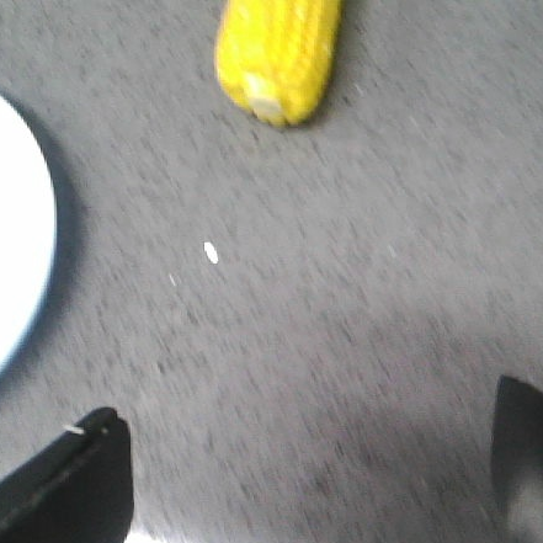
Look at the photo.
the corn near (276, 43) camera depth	10.6 in.
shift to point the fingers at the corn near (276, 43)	0.7 in to the left, 2.9 in up.
